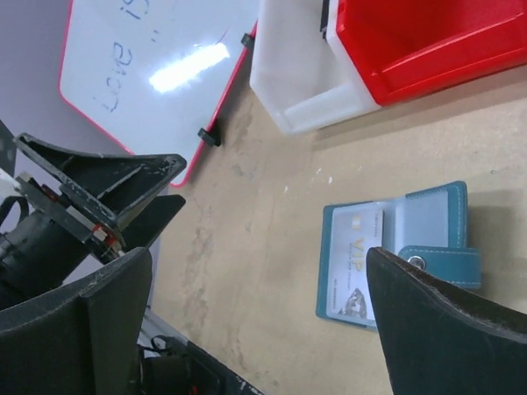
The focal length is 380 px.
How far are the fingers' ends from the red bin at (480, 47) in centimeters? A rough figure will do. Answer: 19
